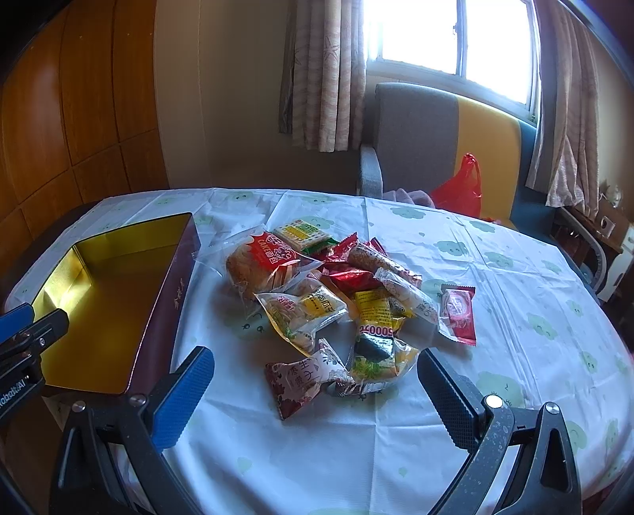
[request] Which has more distance from the camera: the spot at pixel column 114, row 360 or the spot at pixel column 516, row 225? Tell me briefly.
[reply] Farther: the spot at pixel column 516, row 225
[request] i need the depth for the spot at pixel column 429, row 460
Roughly is fine. Tell me briefly.
[reply] Around 0.14 m.
[request] Any tablecloth in view?
[reply] Yes
